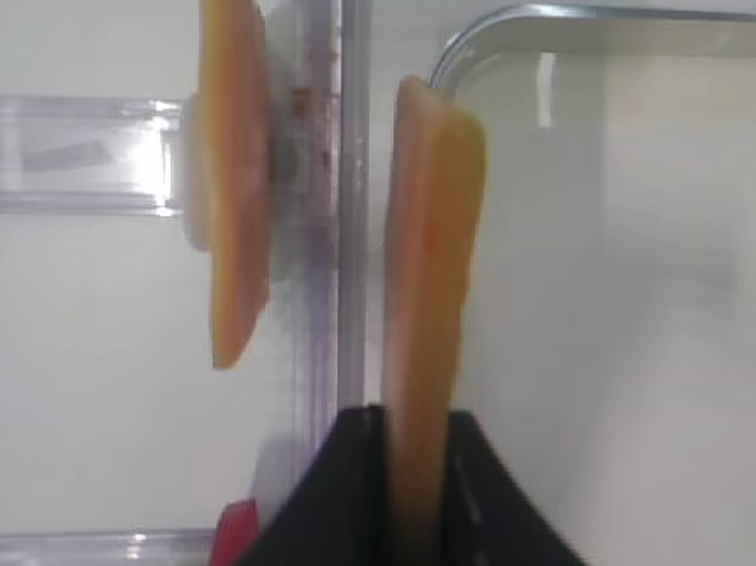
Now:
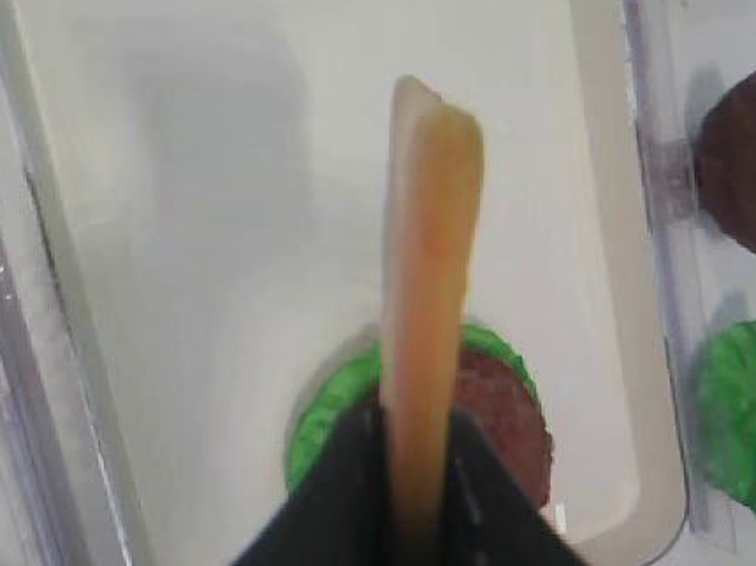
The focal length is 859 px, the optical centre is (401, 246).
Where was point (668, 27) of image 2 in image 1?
out of view
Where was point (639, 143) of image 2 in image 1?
out of view
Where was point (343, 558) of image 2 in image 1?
on the gripper
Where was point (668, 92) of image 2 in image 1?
out of view
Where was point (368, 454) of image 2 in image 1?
on the gripper
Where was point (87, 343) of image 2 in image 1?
out of view
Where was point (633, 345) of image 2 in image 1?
out of view
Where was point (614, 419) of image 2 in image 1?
out of view
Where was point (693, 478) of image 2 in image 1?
out of view
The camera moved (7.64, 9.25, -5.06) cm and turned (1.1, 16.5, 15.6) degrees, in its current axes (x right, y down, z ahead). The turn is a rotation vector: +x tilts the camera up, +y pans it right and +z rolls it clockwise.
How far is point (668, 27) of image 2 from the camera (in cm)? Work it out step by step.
Same point in image 1: out of view, so can't triangulate
Estimated depth ≈ 40.7 cm
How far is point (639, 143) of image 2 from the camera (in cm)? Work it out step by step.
Same point in image 1: out of view, so can't triangulate
Estimated depth ≈ 40.7 cm
